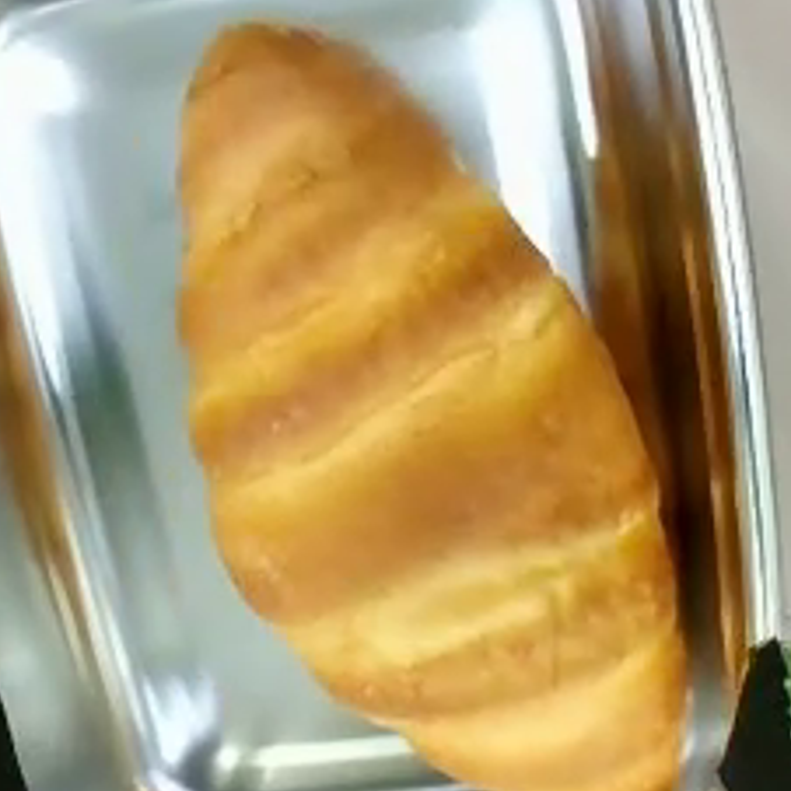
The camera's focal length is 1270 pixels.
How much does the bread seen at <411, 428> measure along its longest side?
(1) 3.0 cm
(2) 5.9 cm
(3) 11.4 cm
3
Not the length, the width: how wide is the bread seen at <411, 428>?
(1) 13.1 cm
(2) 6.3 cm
2
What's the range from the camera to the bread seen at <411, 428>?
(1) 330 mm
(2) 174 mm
2
